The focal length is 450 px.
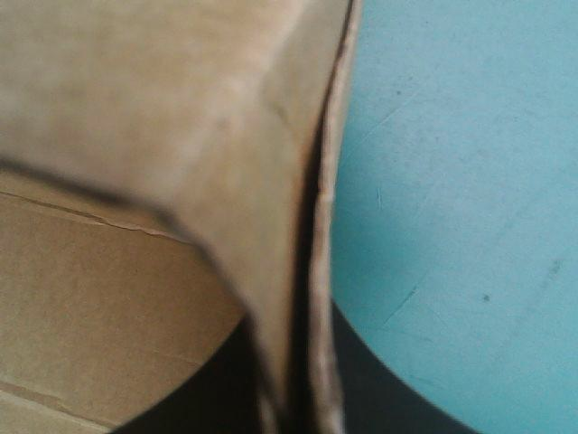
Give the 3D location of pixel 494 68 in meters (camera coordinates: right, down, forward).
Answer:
(0.105, -0.065, 0.229)

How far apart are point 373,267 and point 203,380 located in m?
0.176

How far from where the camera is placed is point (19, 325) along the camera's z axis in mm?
245

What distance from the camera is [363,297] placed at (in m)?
0.241

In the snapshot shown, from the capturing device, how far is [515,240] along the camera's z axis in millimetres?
228

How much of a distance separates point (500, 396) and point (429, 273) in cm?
7.1

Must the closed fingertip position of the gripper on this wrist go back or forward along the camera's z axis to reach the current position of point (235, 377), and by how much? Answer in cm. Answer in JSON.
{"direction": "back", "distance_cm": 4.8}

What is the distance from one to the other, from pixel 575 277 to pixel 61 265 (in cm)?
26.7

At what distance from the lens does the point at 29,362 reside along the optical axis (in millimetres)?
242

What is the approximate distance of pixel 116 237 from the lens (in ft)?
0.789

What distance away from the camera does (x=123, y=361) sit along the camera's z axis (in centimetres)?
23.6

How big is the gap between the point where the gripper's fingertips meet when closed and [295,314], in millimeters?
16

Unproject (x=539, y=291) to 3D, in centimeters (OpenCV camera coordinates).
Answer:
(12.7, 4.8, 22.7)

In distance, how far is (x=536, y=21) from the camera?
22.6 centimetres

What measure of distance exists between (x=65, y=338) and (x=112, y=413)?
0.047 m

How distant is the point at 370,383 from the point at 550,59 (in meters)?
0.216

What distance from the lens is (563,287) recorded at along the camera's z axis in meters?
0.225

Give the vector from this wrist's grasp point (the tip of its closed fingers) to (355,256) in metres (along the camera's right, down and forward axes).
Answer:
(0.035, 0.000, 0.119)

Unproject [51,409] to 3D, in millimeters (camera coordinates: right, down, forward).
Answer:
(-125, 113, 238)

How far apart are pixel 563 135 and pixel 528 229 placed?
50 millimetres

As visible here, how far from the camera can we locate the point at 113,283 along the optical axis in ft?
0.788

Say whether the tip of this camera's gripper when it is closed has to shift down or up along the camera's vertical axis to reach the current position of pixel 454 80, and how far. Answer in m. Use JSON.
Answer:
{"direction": "up", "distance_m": 0.092}
